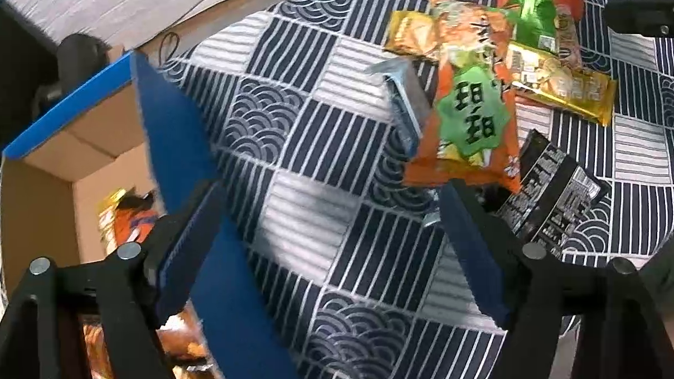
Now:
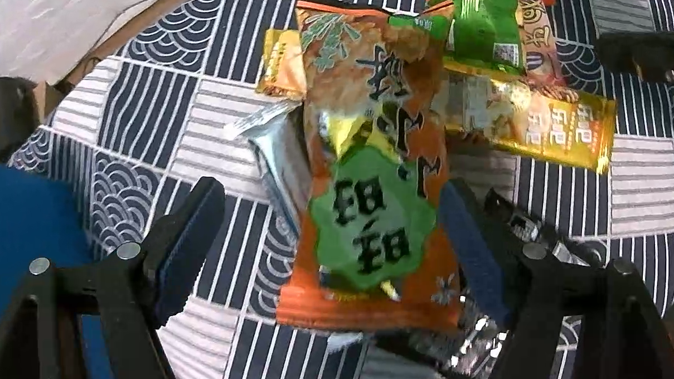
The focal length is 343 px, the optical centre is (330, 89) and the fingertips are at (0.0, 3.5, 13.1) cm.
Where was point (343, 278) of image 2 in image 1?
[455, 147]
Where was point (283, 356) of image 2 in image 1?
[386, 237]
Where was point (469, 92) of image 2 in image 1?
[524, 60]
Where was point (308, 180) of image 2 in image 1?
[423, 102]
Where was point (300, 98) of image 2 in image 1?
[420, 54]
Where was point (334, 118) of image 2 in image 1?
[459, 50]
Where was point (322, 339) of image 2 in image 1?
[417, 224]
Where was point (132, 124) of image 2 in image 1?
[282, 60]
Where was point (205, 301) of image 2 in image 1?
[334, 187]
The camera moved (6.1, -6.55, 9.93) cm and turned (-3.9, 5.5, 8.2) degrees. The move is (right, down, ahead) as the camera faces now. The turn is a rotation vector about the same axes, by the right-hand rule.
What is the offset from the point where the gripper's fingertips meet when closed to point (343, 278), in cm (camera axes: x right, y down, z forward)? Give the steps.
Match in image 1: (455, 147)
Lens distortion: too large to triangulate
Estimated depth ~ 12.6 cm
Right of the camera ~ 0.5 cm
Down from the camera ~ 7.8 cm
Offset = (right, down, depth) - fingertips = (0.5, 7.8, 12.6) - (0.0, 3.5, 13.1) = (0.5, 4.3, -0.5) cm
If I closed now, would that point be between the fingertips? no
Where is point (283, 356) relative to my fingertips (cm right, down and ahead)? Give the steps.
Match in image 1: (386, 237)
Lens distortion: too large to triangulate
Estimated depth ~ 15.3 cm
Right of the camera ~ -2.7 cm
Down from the camera ~ 15.5 cm
Offset = (right, down, depth) - fingertips = (-2.7, 15.5, 15.3) - (0.0, 3.5, 13.1) = (-2.7, 12.0, 2.2) cm
If I closed now, would that point be between the fingertips? no
